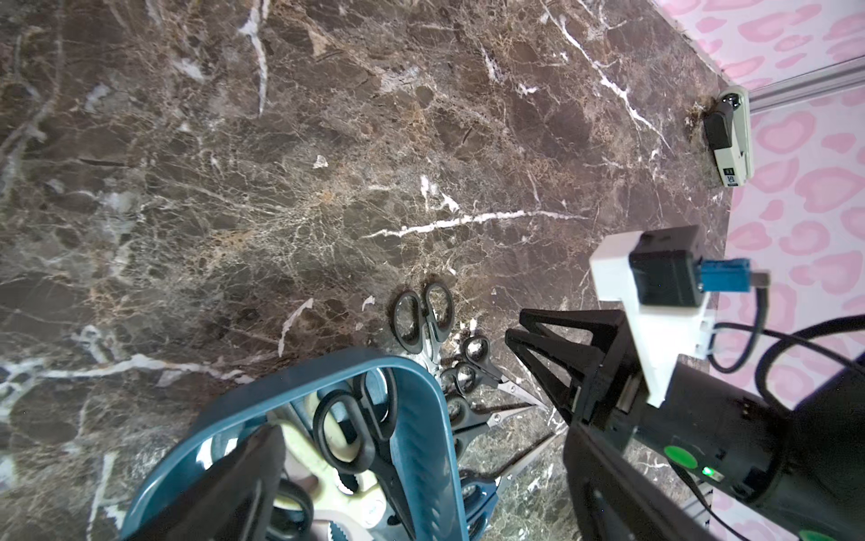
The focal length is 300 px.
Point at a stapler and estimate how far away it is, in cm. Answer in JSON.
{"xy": [725, 121], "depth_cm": 46.8}
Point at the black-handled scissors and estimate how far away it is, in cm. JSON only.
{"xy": [425, 318], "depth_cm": 25.7}
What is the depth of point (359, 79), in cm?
22.2
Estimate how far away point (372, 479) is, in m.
0.230
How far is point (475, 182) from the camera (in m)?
0.279
